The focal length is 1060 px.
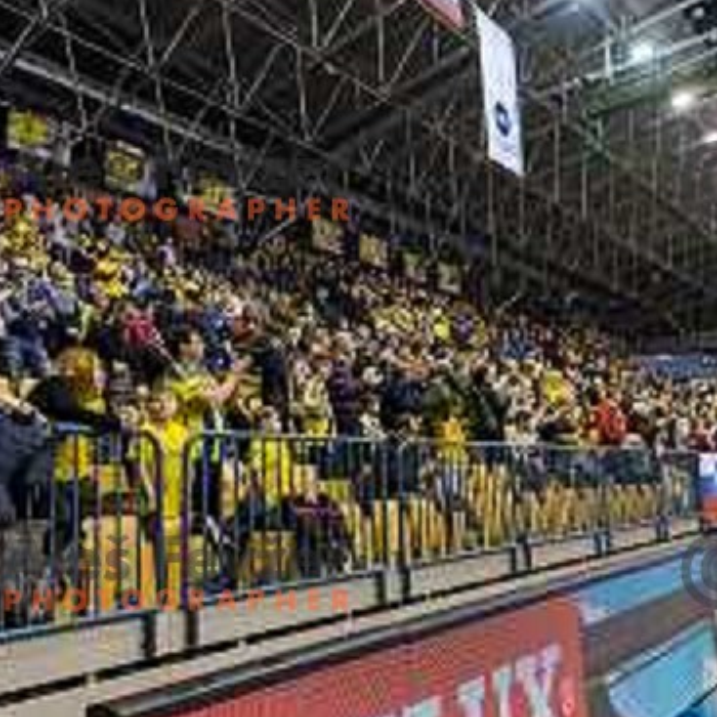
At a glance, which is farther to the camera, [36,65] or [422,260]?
[422,260]

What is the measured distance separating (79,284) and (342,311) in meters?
6.86

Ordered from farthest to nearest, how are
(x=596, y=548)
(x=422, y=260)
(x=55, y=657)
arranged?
(x=422, y=260) > (x=596, y=548) > (x=55, y=657)

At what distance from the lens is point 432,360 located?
404 inches

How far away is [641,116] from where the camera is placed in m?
20.3

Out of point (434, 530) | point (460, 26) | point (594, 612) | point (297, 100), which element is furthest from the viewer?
point (297, 100)

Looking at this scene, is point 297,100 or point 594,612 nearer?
point 594,612

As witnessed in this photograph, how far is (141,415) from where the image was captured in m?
5.03

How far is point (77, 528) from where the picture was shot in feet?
13.5

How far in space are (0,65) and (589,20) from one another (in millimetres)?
8858

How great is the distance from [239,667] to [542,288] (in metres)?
24.8

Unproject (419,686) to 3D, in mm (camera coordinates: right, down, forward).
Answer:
(203, 1102, 3559)

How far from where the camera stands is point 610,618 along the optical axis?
5338mm

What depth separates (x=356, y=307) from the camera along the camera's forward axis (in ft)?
55.1

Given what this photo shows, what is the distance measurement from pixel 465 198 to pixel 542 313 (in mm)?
6474

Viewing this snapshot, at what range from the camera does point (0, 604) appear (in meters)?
3.73

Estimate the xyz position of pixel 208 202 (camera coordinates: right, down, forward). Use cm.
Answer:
(-234, -243, 1650)

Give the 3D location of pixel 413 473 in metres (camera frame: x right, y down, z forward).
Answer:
(0.32, 0.69, 6.33)

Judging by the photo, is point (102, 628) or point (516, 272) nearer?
point (102, 628)

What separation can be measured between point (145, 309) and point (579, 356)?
16.9 metres

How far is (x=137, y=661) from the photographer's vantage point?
13.8 feet

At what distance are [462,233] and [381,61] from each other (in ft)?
25.7

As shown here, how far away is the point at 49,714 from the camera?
3.68 metres
